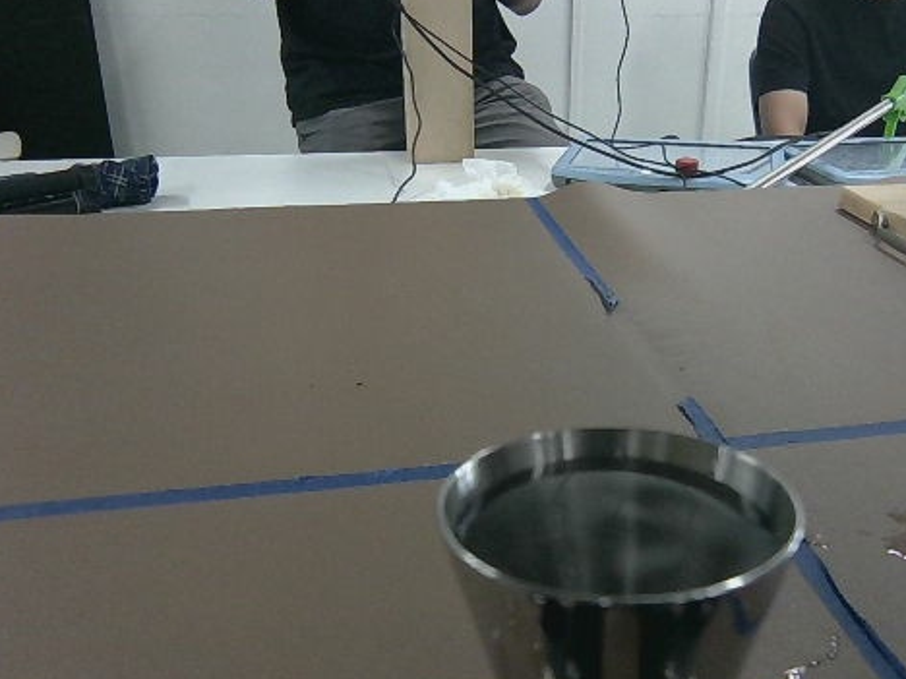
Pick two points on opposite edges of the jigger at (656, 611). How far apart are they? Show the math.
Actual size ≈ 4.3 cm
Opposite edges: (471, 611), (765, 611)
Size in the image = 765 − 471 = 294 px
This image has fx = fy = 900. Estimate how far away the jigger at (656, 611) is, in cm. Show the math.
Distance = focal length × actual size / size in the image = 900 × 4.3 / 294 = 13.2 cm
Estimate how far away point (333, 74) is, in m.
1.507
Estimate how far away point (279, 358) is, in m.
0.446
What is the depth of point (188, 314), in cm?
49.7
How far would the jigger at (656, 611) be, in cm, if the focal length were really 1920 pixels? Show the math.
Distance = focal length × actual size / size in the image = 1920 × 4.3 / 294 = 28.1 cm
